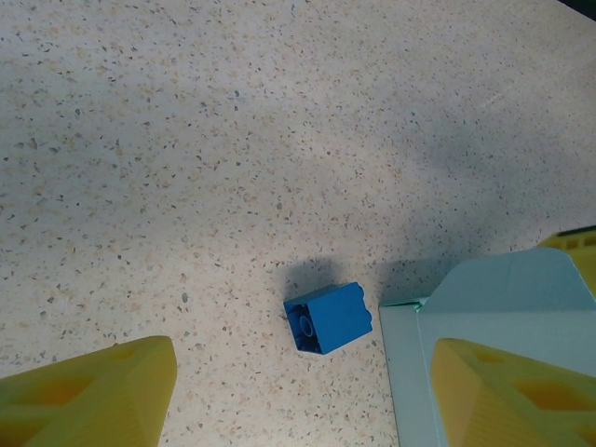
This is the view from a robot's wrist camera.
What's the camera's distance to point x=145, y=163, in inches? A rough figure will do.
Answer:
About 8 inches.
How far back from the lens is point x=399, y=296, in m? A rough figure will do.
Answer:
About 0.28 meters.
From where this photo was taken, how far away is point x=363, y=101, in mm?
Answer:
About 307 millimeters.
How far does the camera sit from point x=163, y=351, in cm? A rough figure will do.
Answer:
About 9 centimeters.
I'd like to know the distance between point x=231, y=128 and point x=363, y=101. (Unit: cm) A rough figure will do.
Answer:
About 12 centimeters.
